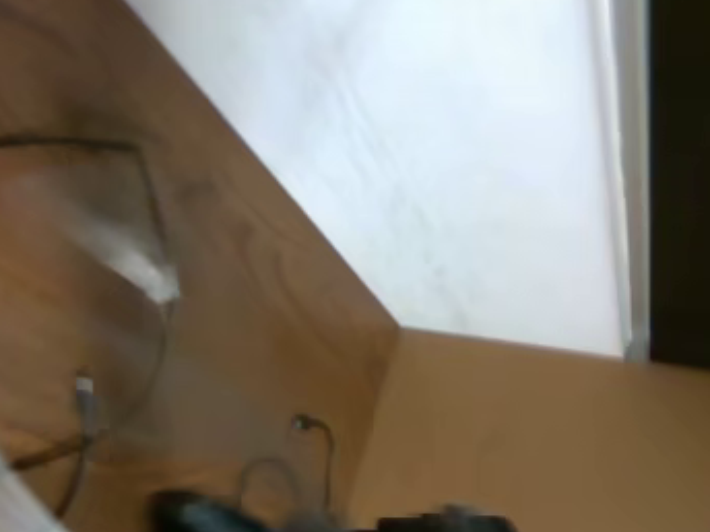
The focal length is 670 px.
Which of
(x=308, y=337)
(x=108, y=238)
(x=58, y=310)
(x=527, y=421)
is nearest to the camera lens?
(x=58, y=310)

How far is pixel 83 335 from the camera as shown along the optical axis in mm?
541

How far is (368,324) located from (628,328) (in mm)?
368

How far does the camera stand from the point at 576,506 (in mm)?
879

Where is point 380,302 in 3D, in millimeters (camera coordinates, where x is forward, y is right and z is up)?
(1041, 41, -57)

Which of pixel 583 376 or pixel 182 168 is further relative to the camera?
pixel 583 376

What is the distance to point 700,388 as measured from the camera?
885 millimetres

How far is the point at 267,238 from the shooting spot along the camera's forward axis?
0.755 metres

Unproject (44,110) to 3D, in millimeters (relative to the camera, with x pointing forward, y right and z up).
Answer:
(493, -222, 111)

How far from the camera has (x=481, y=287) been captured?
866 millimetres

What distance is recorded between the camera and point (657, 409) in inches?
35.27

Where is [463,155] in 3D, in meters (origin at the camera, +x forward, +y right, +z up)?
(0.600, 0.097, 0.097)

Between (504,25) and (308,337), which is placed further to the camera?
(308,337)

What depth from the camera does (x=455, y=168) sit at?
622 mm

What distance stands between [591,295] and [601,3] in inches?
17.39

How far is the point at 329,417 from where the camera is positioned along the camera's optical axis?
930mm

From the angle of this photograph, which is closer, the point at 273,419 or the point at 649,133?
the point at 649,133

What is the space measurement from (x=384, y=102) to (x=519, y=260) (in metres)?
0.289

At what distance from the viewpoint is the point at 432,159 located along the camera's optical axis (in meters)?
0.619

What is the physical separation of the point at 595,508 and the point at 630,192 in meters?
0.476

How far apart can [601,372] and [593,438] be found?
9.9 cm

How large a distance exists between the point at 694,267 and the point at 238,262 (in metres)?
0.576

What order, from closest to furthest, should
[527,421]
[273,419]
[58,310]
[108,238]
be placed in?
[58,310] < [108,238] < [273,419] < [527,421]
